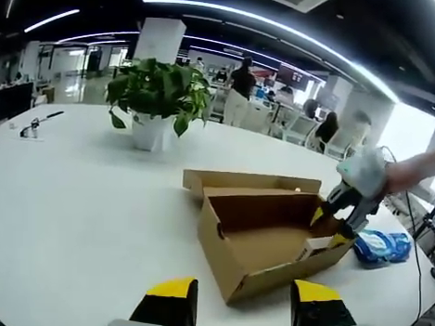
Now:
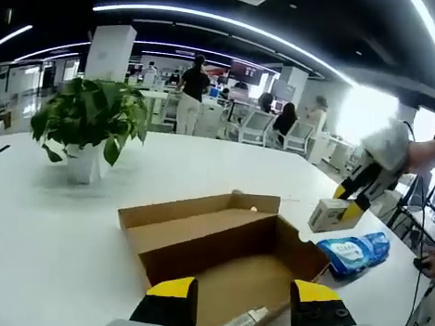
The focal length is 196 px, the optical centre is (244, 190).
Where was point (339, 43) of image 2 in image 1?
[383, 56]
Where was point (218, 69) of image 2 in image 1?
[265, 71]
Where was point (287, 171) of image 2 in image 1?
[326, 171]
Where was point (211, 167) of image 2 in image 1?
[260, 156]
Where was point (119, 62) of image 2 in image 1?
[168, 54]
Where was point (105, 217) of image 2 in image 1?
[168, 179]
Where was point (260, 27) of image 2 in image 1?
[308, 34]
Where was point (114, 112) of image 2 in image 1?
[184, 93]
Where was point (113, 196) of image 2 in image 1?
[175, 164]
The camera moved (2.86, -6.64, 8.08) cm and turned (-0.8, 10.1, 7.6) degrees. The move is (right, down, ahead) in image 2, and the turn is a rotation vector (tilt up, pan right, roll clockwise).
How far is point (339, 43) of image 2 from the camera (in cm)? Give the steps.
Match in image 1: (383, 56)
Lens distortion: too large to triangulate
Depth ~ 283.9 cm
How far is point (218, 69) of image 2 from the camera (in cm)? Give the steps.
Match in image 1: (265, 71)
Lens distortion: too large to triangulate
Depth ~ 541.4 cm
